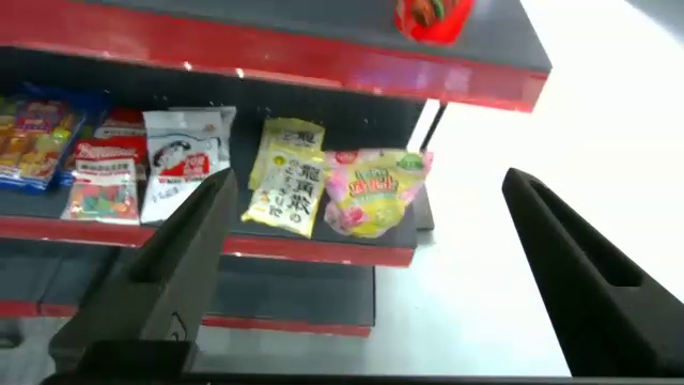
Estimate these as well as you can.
Along the camera's viewing axis, pixel [300, 287] is 102 cm out.
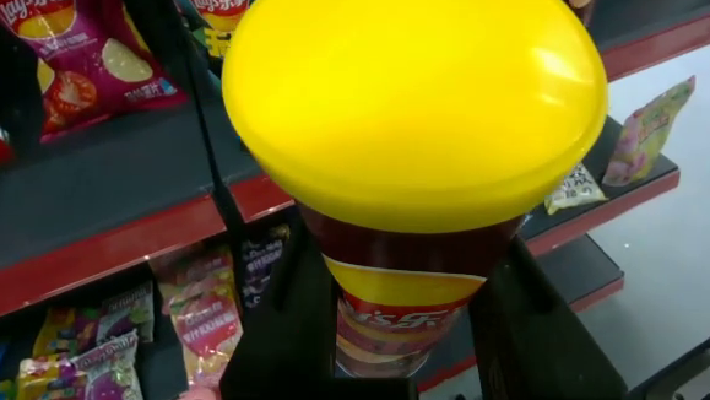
Along the camera's viewing axis, pixel [637, 157] is 78 cm out.
